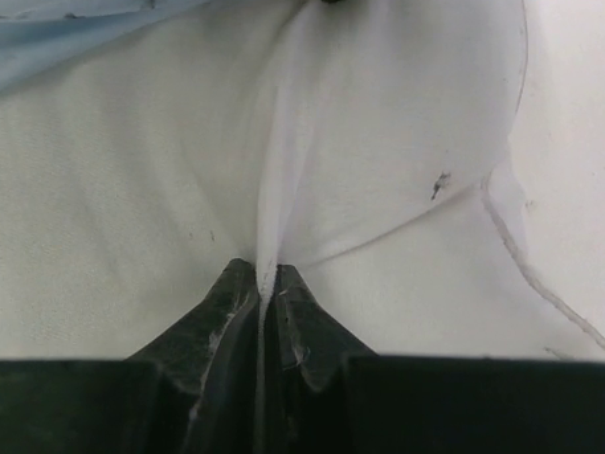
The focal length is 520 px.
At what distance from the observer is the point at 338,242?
0.191 meters

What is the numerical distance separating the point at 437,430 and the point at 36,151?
0.192 meters

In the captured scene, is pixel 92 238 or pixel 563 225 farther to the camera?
pixel 563 225

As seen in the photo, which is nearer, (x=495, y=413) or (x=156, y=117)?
(x=495, y=413)

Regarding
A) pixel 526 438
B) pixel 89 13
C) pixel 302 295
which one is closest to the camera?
pixel 526 438

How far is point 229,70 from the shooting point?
0.606 ft

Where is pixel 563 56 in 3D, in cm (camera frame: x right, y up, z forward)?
(16.2, 10.7, 32.8)

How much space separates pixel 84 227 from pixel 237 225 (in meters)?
0.057

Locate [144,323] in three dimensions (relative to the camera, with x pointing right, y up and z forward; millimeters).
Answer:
(-56, -34, 183)

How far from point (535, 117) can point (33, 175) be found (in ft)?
0.918

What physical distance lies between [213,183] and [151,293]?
4.5cm

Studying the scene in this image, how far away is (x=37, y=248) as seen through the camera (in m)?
0.184

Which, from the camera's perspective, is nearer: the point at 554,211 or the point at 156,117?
the point at 156,117

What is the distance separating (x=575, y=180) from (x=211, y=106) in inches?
9.30

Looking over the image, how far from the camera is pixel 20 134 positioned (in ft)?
0.611

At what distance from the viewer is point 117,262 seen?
0.605 ft

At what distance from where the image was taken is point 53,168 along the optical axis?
0.186m

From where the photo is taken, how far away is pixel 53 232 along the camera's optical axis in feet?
0.605

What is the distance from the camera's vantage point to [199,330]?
9.3 cm

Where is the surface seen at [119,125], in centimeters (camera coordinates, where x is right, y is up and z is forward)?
(-6.7, 3.8, 18.7)

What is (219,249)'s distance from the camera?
0.185m

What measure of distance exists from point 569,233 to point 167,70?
0.248 m

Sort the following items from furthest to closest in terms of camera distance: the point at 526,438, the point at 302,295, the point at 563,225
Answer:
the point at 563,225 → the point at 302,295 → the point at 526,438
